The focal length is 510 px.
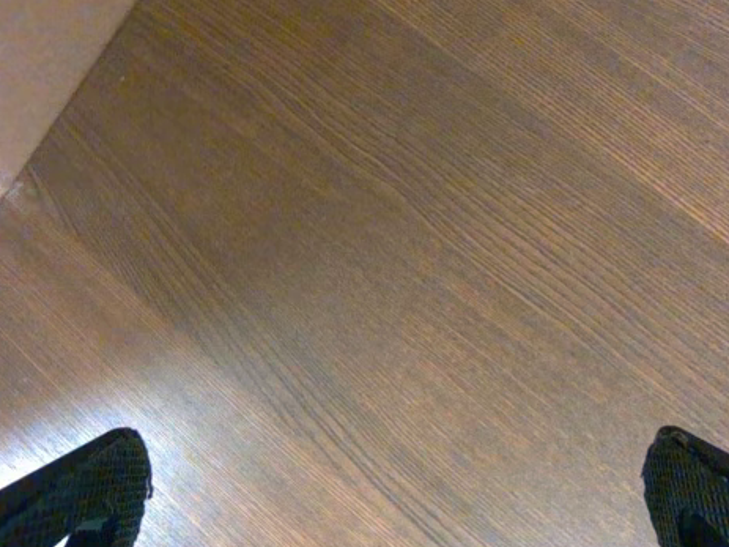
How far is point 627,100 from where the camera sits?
329mm

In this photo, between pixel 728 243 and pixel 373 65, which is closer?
pixel 728 243

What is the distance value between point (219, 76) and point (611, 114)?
11.54 inches

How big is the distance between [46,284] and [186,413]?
16.3 cm

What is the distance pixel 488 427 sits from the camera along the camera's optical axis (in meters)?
0.337

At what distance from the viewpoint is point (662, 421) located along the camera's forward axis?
310mm

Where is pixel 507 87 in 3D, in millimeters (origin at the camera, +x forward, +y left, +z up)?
(350, -100, 130)

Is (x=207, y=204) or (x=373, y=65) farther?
(x=207, y=204)

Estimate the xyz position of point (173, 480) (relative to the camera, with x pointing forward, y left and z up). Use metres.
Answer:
(0.392, 0.142, -0.154)

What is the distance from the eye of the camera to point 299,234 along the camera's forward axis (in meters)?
0.381

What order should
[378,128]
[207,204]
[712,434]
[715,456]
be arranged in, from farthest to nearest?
[207,204] → [378,128] → [712,434] → [715,456]

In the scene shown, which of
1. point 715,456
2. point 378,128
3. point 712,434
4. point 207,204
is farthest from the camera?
point 207,204

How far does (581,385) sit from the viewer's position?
0.324 meters

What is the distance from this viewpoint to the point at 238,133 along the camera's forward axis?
0.400 meters

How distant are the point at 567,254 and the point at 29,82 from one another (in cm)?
42.1

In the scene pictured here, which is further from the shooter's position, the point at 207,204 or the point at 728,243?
the point at 207,204

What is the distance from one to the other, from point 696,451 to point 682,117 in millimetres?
317

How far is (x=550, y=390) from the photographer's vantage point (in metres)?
0.328

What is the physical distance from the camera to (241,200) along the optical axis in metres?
0.395

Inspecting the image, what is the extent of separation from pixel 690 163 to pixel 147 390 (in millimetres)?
420

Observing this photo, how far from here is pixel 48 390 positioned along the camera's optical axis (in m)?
0.425

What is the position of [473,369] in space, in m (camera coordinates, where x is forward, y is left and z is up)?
(0.342, -0.074, -0.065)

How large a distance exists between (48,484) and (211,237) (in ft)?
1.107
